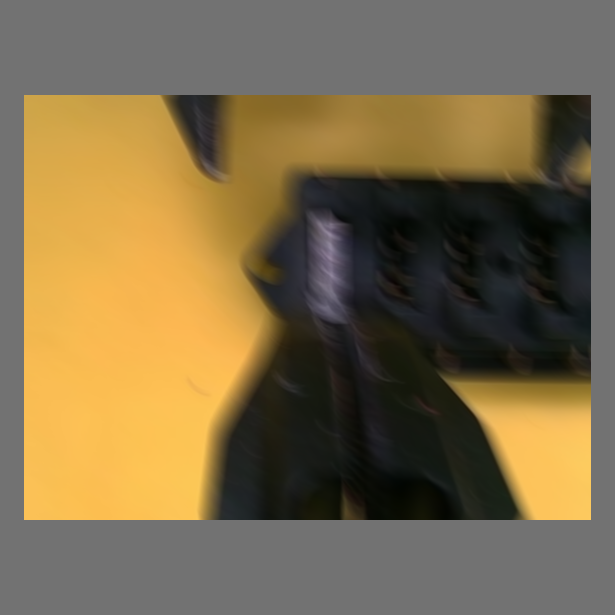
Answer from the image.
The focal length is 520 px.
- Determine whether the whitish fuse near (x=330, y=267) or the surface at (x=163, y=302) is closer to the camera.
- The whitish fuse near (x=330, y=267).
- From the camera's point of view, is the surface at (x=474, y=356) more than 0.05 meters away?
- Yes.
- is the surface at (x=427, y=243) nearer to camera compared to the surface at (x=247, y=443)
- No.
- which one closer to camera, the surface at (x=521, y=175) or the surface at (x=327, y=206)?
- The surface at (x=327, y=206).
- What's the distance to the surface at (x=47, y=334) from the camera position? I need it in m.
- 0.124 meters.
